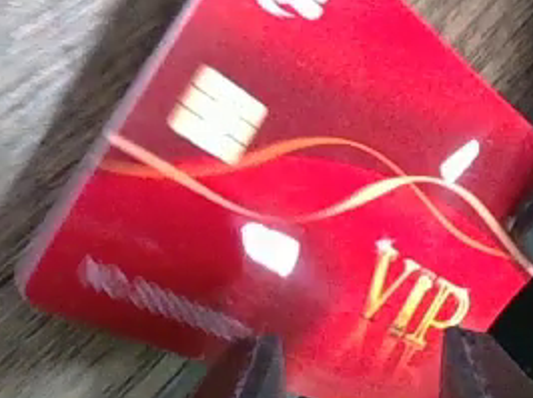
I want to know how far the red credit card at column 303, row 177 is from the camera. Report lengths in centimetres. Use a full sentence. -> Relative to the camera, the red credit card at column 303, row 177 sits at a depth of 10.2 cm.
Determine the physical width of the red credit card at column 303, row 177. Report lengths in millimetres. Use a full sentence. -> The red credit card at column 303, row 177 is roughly 51 mm across.
